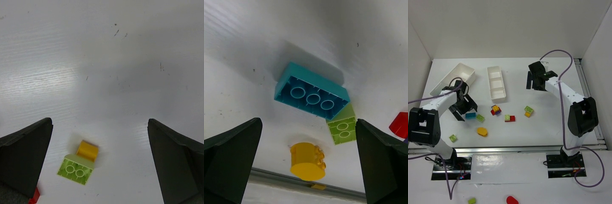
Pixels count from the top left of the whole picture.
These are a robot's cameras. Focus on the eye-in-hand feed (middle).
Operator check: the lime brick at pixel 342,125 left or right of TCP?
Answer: Right, I think.
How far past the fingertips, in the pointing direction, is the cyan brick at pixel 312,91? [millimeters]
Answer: That'd be 20 mm.
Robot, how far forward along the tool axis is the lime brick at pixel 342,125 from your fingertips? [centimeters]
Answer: The lime brick at pixel 342,125: 1.7 cm.
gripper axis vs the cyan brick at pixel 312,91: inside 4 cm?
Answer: Yep.
